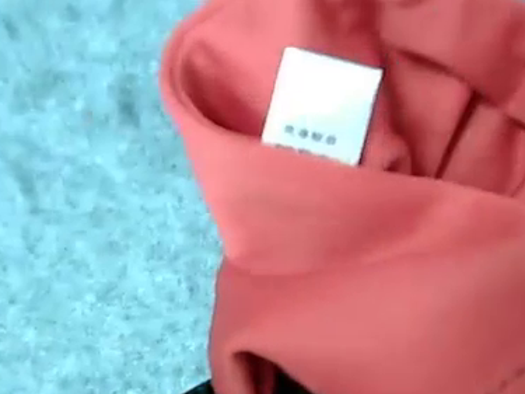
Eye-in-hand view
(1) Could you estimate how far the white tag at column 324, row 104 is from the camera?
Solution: 105 millimeters.
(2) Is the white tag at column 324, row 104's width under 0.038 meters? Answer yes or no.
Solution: Yes.
